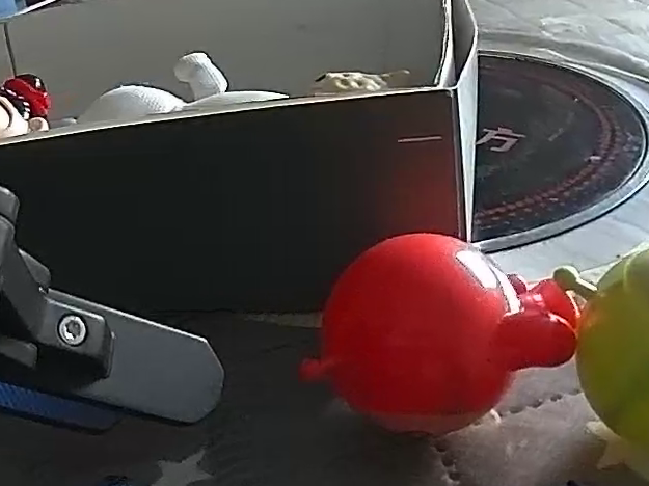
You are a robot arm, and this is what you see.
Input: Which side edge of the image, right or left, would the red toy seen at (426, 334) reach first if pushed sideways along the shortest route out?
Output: right
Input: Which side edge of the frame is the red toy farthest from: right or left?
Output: left
